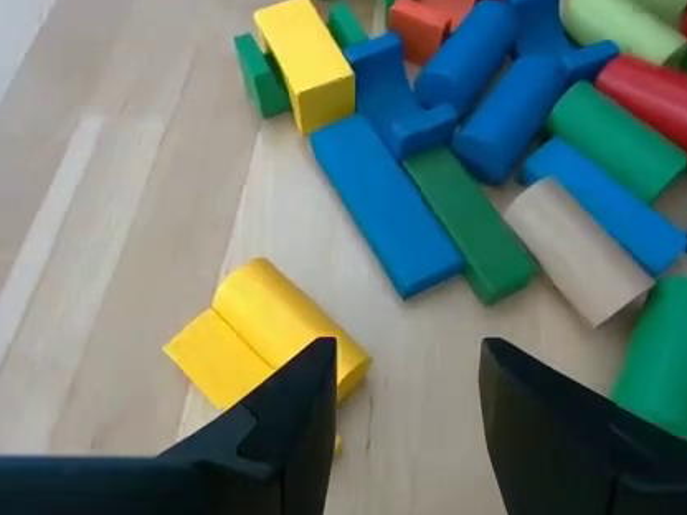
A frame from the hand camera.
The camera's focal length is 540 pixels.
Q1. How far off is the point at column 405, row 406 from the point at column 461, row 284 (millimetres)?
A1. 59mm.

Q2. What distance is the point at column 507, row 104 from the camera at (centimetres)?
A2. 24.6cm.

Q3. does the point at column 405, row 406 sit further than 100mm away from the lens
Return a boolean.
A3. True

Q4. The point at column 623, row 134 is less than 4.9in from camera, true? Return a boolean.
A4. False

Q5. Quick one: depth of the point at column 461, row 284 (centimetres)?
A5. 23.4cm.

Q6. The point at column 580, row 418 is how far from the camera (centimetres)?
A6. 7.0cm.

